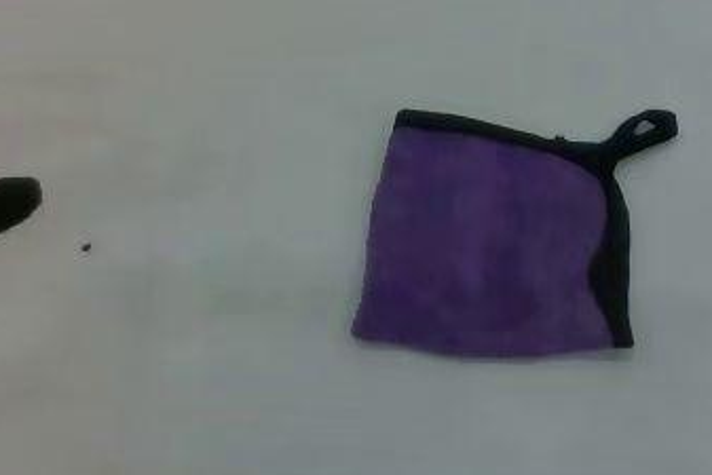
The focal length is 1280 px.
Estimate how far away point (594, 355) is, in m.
0.540
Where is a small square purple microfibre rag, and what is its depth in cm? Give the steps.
Location: (499, 224)
Edges: (372, 204), (629, 244)
Size in the image = √((629 - 372)² + (244 - 204)²) = 260 px
Physical size ≈ 11.6 cm
Depth = focal length × physical size / size in the image = 1280 × 11.6 / 260 = 57.1 cm
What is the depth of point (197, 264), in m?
0.564
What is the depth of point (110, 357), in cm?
54.1
